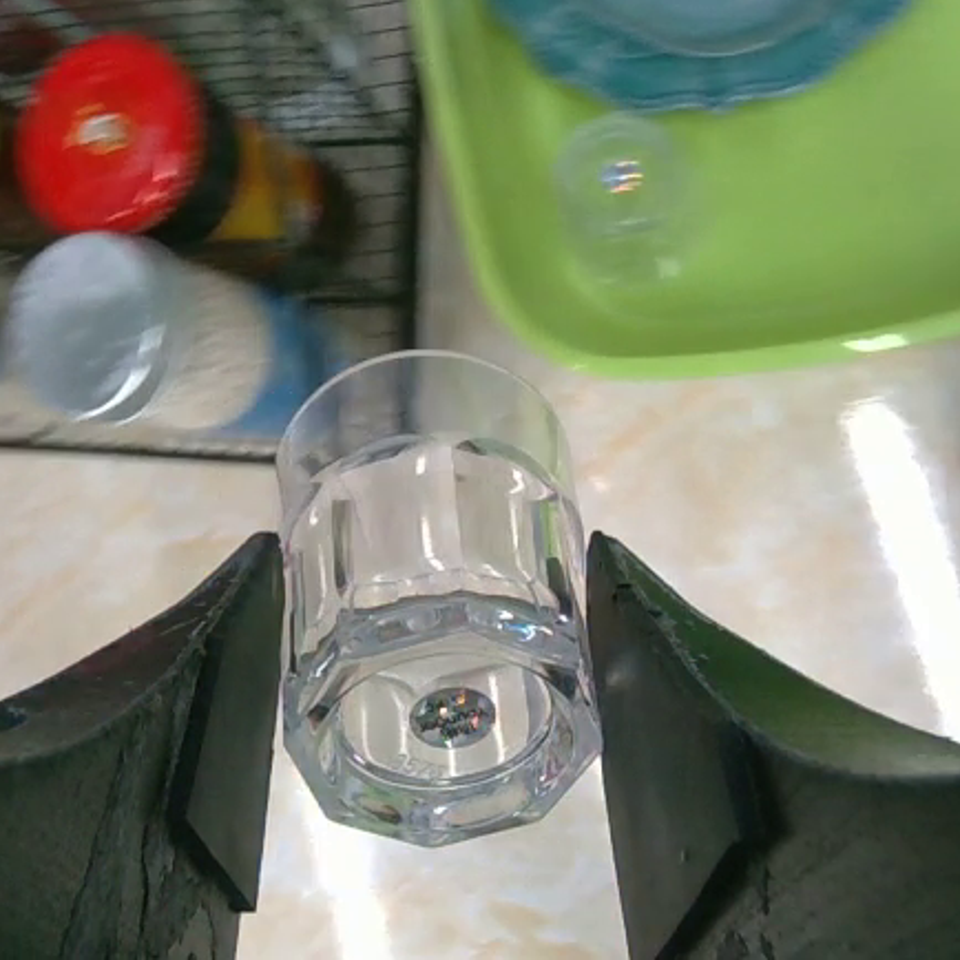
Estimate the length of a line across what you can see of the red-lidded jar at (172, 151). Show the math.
Physical size ≈ 13.3 cm
Opposite edges: (24, 114), (348, 195)
Apparent size = √((348 − 24)² + (195 − 114)²) = 334 px
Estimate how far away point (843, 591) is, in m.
0.373
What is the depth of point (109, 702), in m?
0.080
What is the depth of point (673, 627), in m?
0.103
